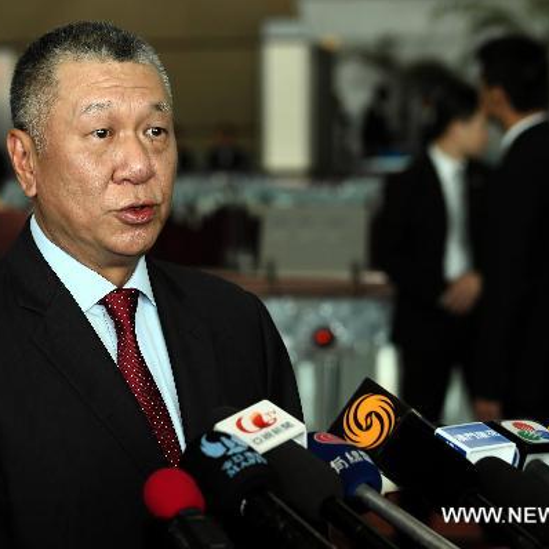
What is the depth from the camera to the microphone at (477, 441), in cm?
187.5
